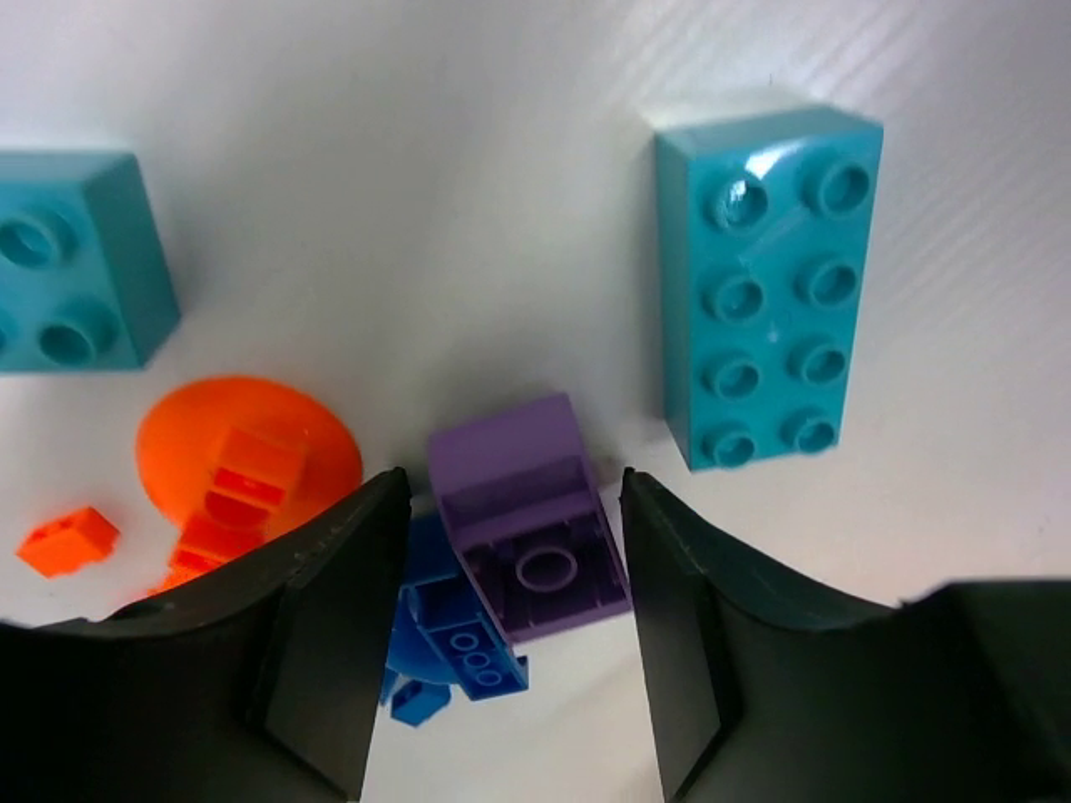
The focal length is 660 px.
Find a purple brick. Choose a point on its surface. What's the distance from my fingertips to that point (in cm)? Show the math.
Where the fingertips would meet: at (512, 484), depth ≈ 14.9 cm
Purple brick: at (514, 489), depth ≈ 12.7 cm
Forward = object depth - fingertip depth = 12.7 - 14.9 = -2.2 cm
Right of the fingertips ≈ 0.1 cm
Down from the fingertips ≈ -0.2 cm
Total distance = √(forward² + right² + down²) = √((-2.2)² + 0.1² + (-0.2)²) = 2.2 cm
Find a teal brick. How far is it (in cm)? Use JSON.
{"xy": [763, 196], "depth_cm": 10.2}
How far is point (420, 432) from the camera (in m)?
0.14
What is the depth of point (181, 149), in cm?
10.8
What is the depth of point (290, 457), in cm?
13.1
